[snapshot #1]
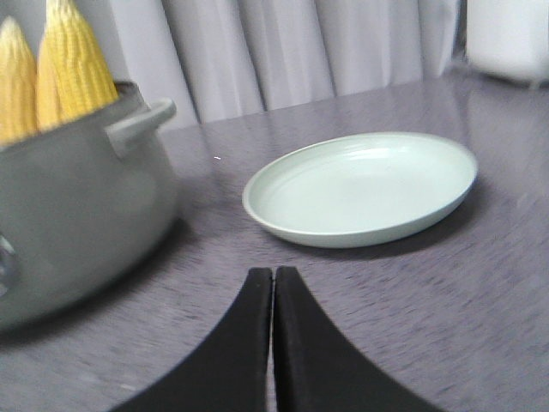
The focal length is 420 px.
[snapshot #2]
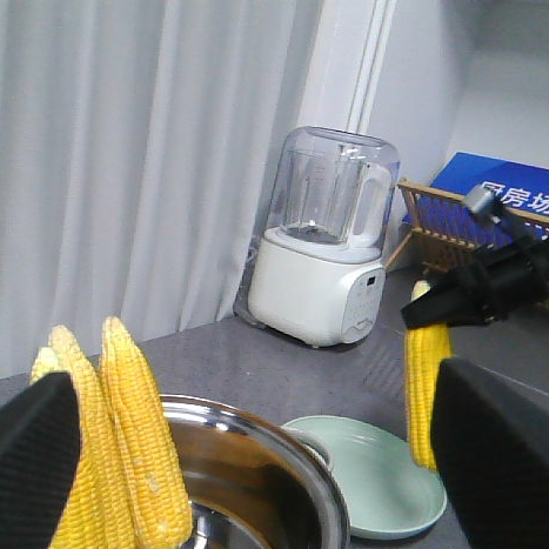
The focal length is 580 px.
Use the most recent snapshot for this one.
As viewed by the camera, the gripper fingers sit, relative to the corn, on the right.
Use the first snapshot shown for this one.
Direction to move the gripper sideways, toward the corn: left.
